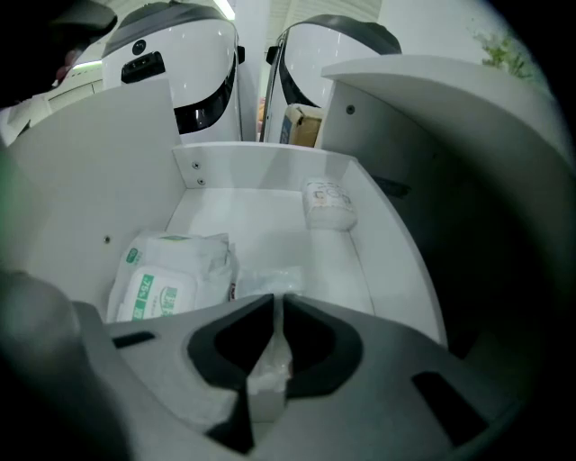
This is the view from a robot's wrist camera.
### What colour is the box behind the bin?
Light brown

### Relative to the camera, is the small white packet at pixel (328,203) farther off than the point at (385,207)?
Yes.

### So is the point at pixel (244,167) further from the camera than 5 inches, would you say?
Yes.

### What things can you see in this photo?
A white bin holding a white and green packet, a clear plastic item and a white cylindrical container, with a brown box and two white machines behind it.

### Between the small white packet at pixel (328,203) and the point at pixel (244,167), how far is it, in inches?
About 5.5 inches.

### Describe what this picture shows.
A gripper is reaching over a white, high-sided bin with a few packaged items in it, while two shiny white and black machines stand behind.

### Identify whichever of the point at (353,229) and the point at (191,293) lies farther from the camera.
The point at (353,229).

